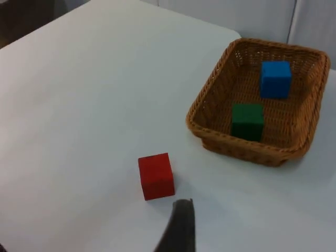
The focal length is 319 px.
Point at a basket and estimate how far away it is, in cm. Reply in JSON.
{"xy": [210, 112], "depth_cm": 59.1}
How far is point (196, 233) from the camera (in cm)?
45.9
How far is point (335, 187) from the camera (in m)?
0.494
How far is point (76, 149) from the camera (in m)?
0.589
